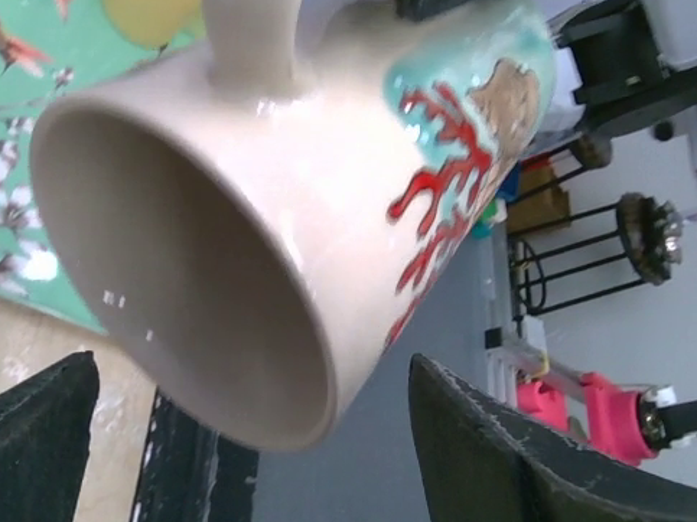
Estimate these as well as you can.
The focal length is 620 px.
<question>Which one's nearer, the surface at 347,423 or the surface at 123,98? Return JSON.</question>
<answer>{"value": "surface at 123,98"}</answer>
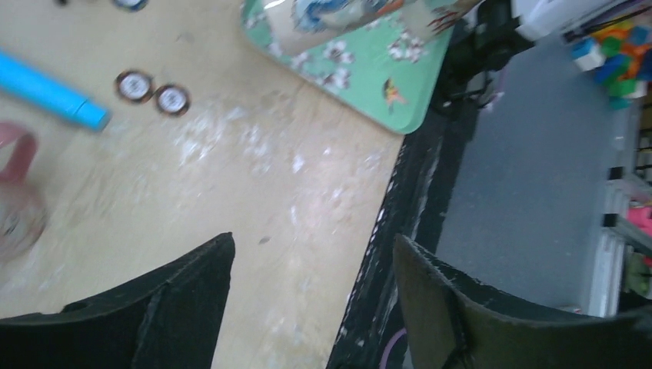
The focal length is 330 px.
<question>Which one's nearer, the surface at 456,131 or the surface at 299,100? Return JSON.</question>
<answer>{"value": "surface at 299,100"}</answer>
